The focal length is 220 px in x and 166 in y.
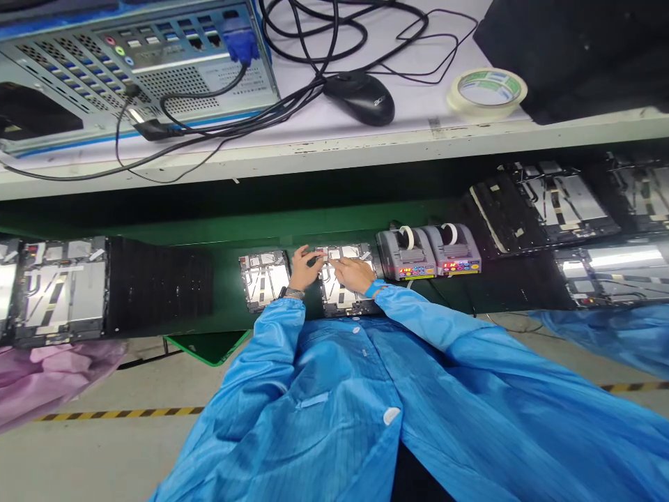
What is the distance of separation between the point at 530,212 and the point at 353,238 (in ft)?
1.445

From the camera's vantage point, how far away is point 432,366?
284mm

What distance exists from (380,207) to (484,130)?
0.424m

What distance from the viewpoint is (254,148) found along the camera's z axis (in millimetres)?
310

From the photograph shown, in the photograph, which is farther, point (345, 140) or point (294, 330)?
point (294, 330)

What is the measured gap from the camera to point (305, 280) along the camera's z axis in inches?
20.79

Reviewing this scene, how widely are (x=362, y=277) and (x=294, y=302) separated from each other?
0.559 ft

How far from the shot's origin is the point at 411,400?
0.726ft

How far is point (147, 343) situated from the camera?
138.4 centimetres

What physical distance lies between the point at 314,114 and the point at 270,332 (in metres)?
0.502

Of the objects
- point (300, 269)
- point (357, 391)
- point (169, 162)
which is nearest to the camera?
point (357, 391)

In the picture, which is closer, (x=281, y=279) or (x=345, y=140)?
(x=345, y=140)

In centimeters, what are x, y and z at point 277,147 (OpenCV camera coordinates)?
(-8.2, -19.4, 30.9)

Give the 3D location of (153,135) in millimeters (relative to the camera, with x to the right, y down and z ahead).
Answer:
(-254, -213, 298)

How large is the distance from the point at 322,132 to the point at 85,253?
51.2 centimetres

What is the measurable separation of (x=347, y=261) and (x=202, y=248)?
0.474 meters

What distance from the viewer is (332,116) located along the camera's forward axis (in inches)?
12.61

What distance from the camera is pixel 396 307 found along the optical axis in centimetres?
43.7

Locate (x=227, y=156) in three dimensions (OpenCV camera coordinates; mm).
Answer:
(-154, -177, 307)

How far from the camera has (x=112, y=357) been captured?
2.924 feet

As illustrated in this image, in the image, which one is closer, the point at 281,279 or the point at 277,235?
the point at 281,279

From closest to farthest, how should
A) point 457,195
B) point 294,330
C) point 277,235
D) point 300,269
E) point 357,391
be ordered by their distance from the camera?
point 357,391, point 294,330, point 300,269, point 457,195, point 277,235

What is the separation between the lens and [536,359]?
0.978ft
